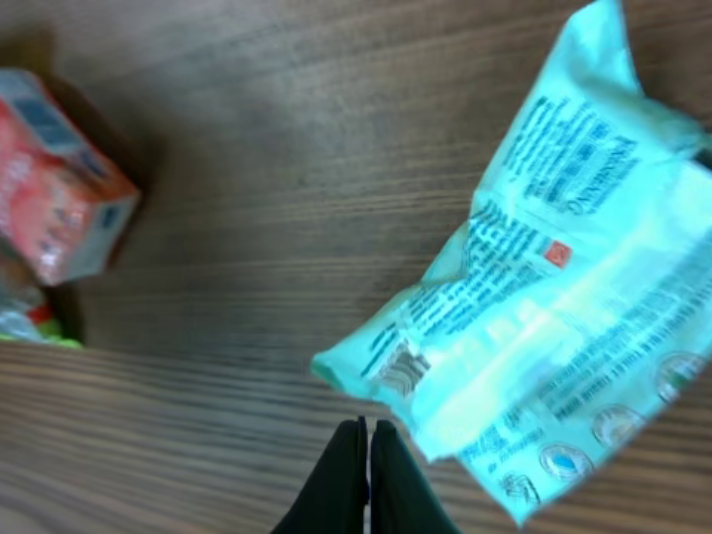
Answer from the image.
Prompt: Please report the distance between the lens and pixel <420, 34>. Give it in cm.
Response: 14.0

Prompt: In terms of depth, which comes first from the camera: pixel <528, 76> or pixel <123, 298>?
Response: pixel <528, 76>

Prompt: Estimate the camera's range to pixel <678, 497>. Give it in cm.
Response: 14.3

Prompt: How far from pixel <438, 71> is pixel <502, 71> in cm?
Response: 1.8

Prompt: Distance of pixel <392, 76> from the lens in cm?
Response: 14.7

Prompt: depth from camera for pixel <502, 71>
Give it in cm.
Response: 13.4

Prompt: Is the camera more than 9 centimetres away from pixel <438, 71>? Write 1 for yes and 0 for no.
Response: 1

